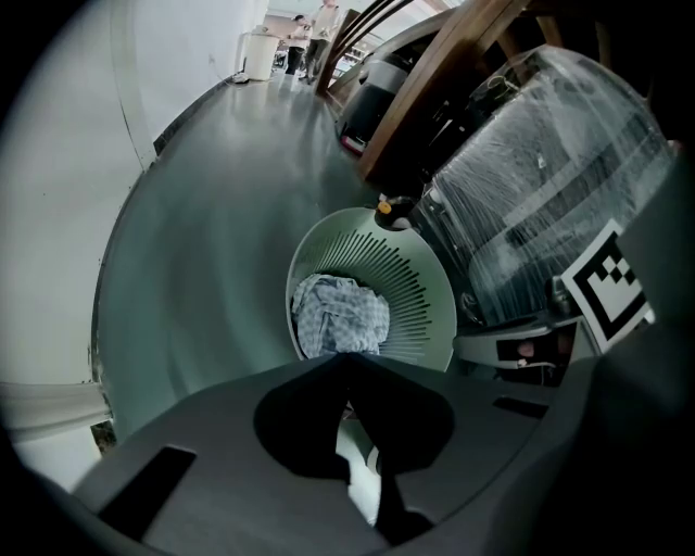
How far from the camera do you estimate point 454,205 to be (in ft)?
1.506

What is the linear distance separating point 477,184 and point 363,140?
869 millimetres

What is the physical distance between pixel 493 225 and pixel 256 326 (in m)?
0.729

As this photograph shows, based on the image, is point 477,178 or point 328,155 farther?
point 328,155

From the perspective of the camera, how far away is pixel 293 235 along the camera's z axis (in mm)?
569

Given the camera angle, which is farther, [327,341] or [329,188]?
[329,188]

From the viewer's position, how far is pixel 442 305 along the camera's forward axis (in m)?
0.326

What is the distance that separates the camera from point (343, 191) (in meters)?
0.766

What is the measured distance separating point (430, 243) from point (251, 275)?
62.7cm

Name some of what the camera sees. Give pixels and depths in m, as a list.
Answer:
- cloth (340,315): 0.374 m

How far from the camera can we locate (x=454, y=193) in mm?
449

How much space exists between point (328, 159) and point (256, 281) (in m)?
0.822

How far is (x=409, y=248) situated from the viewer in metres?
0.370

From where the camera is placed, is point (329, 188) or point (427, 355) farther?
point (329, 188)

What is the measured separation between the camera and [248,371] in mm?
362

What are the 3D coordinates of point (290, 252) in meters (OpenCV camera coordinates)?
(-0.182, -0.078, 0.539)

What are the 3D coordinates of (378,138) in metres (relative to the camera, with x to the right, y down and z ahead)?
(0.181, -0.727, 0.713)

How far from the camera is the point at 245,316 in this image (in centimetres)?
41.5
